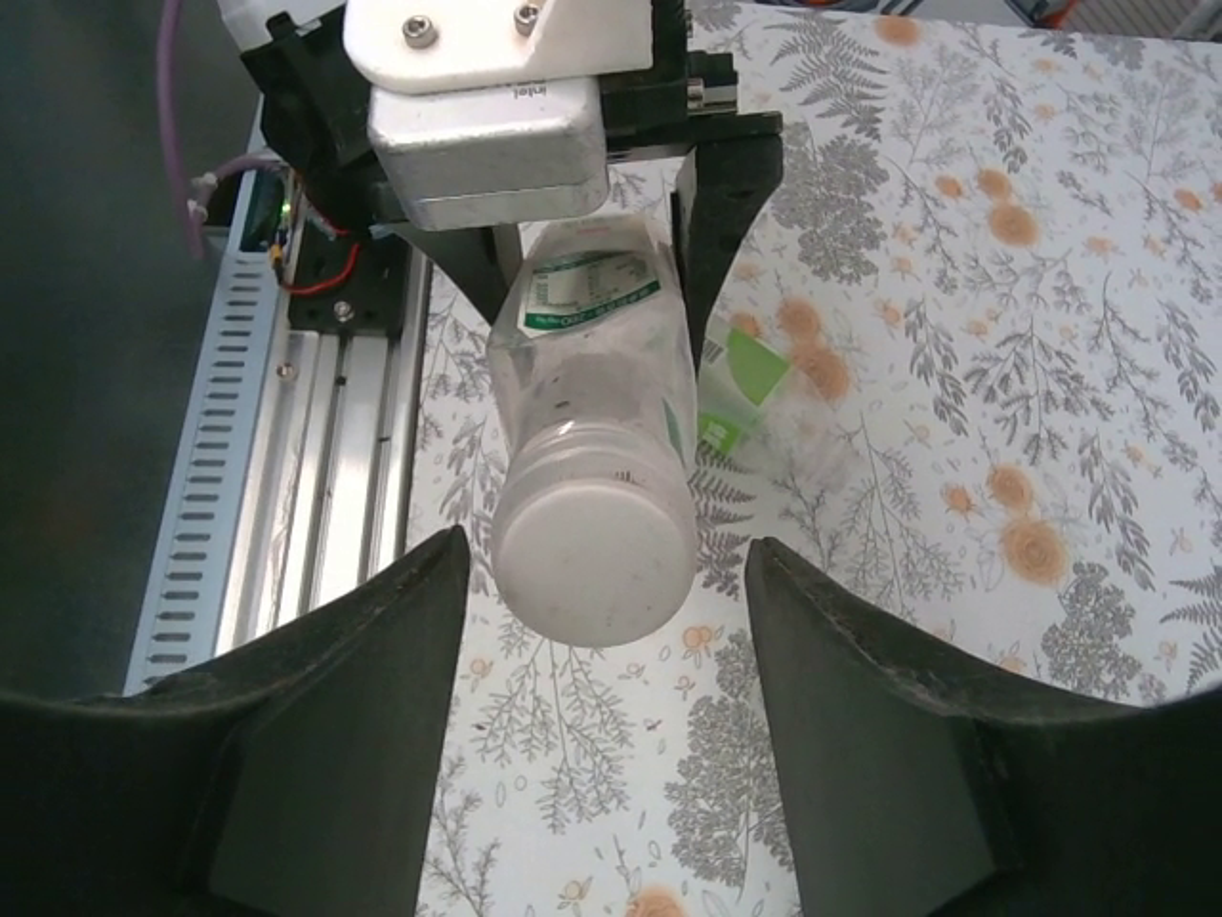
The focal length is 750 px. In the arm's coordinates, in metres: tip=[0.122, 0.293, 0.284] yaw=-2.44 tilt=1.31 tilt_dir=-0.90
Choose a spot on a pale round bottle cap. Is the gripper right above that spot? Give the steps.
Pale round bottle cap: pixel (592, 554)
Where the gripper would land: (605, 552)
Gap right in the image ≈ -0.003 m
Gap up in the image ≈ -0.003 m
Image right, in the arm's axes = (cos(yaw), sin(yaw)) = (cos(-2.44), sin(-2.44)) = (-0.764, -0.645)
Image up, in the arm's axes = (-sin(yaw), cos(yaw)) = (0.645, -0.764)
Move = gap right * image right + gap up * image up = -0.003 * (-0.764, -0.645) + (-0.003) * (0.645, -0.764) = (0.000, 0.004) m
Goal = tip + move = (0.122, 0.293) + (0.000, 0.004) = (0.122, 0.297) m
Distance to move = sqrt(0.000^2 + 0.004^2) = 0.004 m
Lined up (within 0.02 m)? 0.004 < 0.02, so yes
